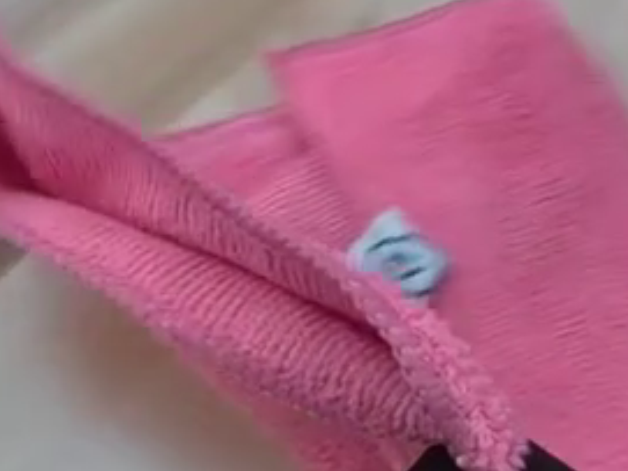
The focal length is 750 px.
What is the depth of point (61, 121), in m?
0.134
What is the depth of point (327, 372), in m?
0.113
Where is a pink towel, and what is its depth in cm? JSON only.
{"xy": [450, 119], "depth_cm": 21.5}
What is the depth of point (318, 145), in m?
0.204
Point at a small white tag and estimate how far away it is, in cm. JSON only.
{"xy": [392, 254], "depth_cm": 18.8}
